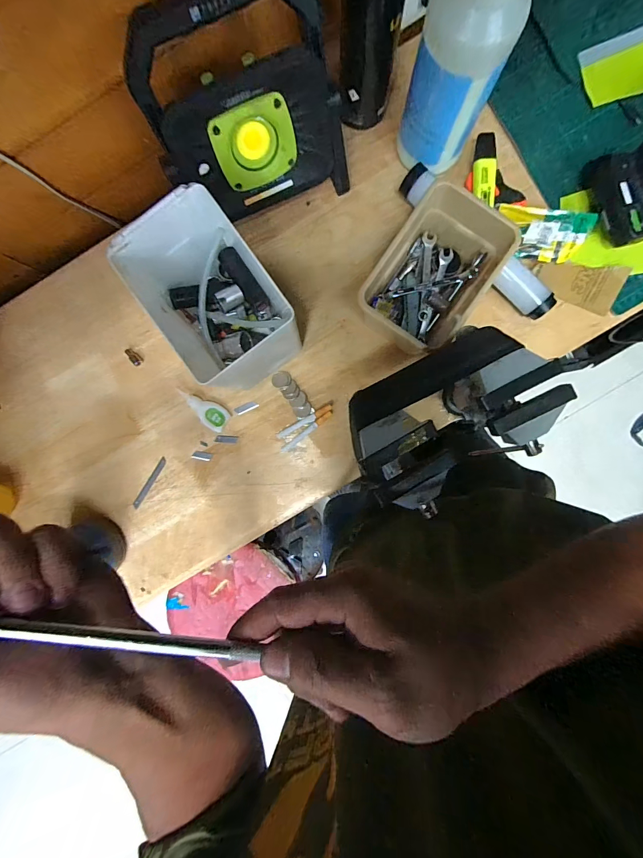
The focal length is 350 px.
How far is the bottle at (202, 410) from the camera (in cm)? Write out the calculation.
Opposite edges: (180, 393), (230, 420)
Actual span: about 7.6 cm
Apparent span = sqrt((230 - 180)^2 + (420 - 393)^2) = 57 px
Distance = focal length * actual span / apparent span = 350 * 7.6 / 57 = 46.7 cm
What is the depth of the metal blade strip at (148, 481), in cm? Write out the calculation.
Opposite edges: (165, 458), (134, 508)
Actual span: about 8.2 cm
Apparent span = sqrt((165 - 134)^2 + (508 - 458)^2) = 59 px
Distance = focal length * actual span / apparent span = 350 * 8.2 / 59 = 48.6 cm
